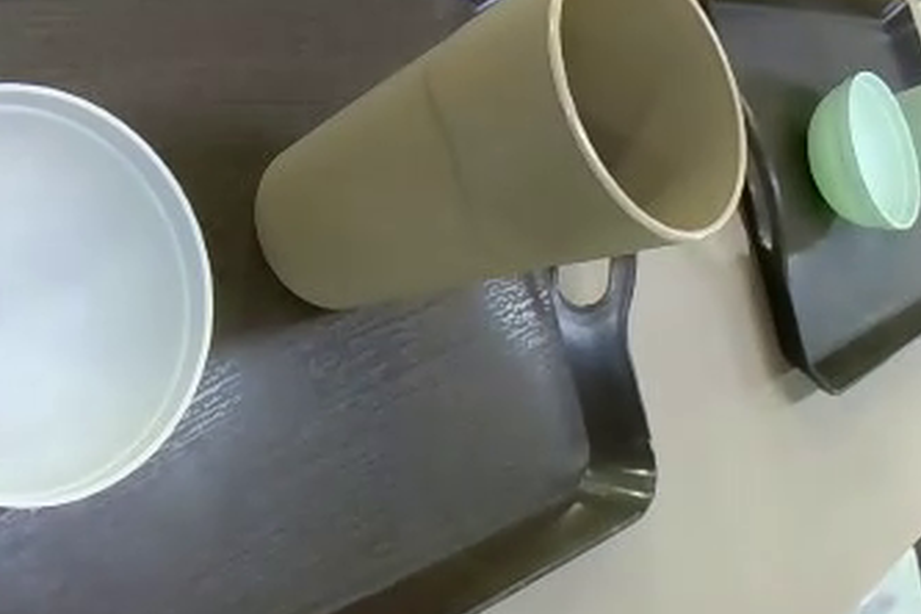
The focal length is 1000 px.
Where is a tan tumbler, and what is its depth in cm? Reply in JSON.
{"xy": [568, 131], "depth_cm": 26.0}
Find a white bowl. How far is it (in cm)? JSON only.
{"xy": [15, 264], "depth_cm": 28.1}
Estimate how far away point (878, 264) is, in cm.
81.6
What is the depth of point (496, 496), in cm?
47.8
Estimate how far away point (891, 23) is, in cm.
91.1
